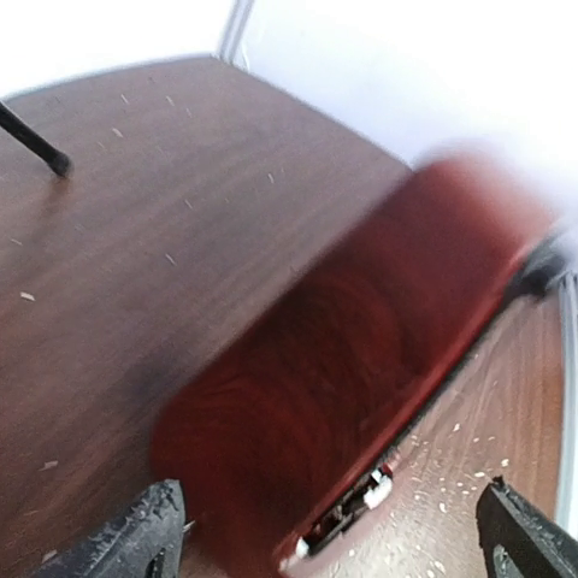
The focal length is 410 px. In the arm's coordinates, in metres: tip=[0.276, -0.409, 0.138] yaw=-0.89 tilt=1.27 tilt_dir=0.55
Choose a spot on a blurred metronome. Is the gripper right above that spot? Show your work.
Blurred metronome: pixel (340, 385)
Spot straight below the gripper: (287, 536)
Gap right in the image: about -0.009 m (as if seen from straight overhead; perspective puts the point's pixel right of the landing spot)
Gap up in the image: about 0.019 m
Image right, in the arm's axes = (cos(yaw), sin(yaw)) = (cos(-0.89), sin(-0.89)) = (0.629, -0.777)
Image up, in the arm's axes = (-sin(yaw), cos(yaw)) = (0.777, 0.629)
Move = gap right * image right + gap up * image up = -0.009 * (0.629, -0.777) + 0.019 * (0.777, 0.629) = (0.009, 0.019) m
Target = tip + move = (0.276, -0.409) + (0.009, 0.019) = (0.285, -0.390) m
Length of the move = sqrt(0.009^2 + 0.019^2) = 0.021 m
Lined up (within 0.02 m)? 0.021 >= 0.02, so no
